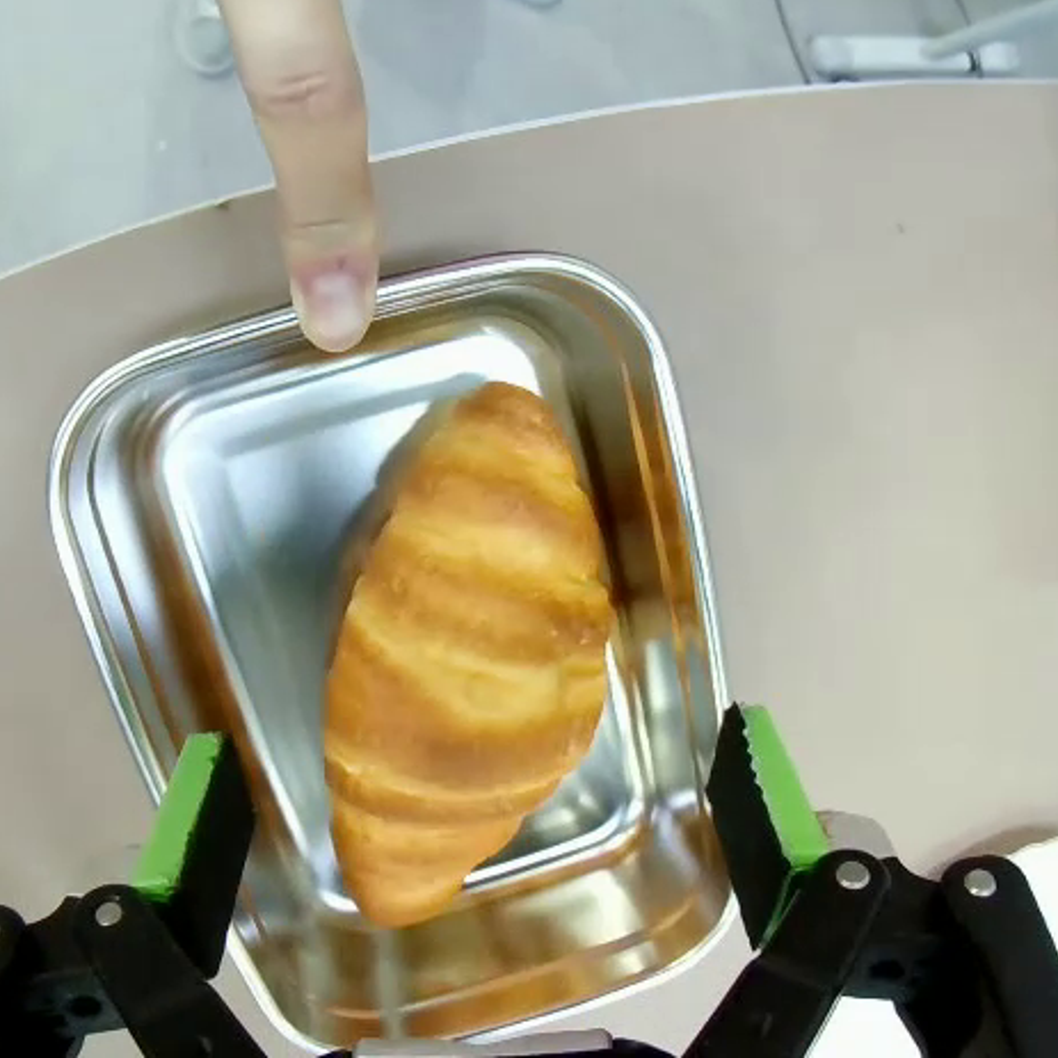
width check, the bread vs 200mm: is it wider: no
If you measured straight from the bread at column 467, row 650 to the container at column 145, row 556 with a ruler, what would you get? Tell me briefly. The distance is about 78mm.
